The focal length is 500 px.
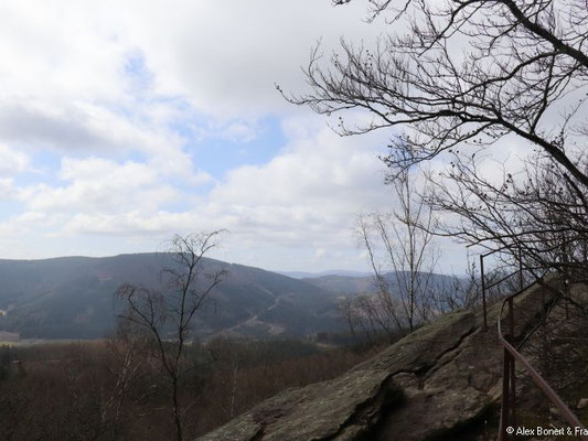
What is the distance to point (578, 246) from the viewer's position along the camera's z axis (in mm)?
5878

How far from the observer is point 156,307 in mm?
18502

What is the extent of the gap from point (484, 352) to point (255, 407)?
4587 millimetres

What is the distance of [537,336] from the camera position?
22.8ft

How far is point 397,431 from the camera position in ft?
23.7

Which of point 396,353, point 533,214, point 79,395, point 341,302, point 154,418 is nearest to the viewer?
point 533,214

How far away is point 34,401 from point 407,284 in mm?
50361

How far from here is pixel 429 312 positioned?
784 inches

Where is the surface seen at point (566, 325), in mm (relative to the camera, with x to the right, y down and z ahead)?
(3811, 1474, 6889)

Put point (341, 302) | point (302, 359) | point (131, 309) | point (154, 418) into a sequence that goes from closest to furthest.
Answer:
point (131, 309)
point (341, 302)
point (154, 418)
point (302, 359)

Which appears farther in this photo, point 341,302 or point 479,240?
point 341,302

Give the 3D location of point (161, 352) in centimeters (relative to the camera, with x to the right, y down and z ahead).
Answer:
(-499, 497, 1889)

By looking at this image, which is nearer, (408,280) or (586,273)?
(586,273)

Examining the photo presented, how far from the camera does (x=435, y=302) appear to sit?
1932cm

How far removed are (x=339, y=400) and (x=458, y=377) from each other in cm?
203

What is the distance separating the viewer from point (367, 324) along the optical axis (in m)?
26.1

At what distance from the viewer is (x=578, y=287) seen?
26.4ft

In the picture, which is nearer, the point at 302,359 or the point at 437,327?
the point at 437,327

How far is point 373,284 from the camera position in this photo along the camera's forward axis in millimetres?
22460

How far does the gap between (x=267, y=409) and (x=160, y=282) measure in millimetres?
10471

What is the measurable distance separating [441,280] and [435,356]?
477 inches

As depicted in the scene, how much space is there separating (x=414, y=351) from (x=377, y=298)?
44.3ft

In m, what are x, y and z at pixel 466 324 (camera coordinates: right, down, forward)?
(3.49, 2.11, 10.03)
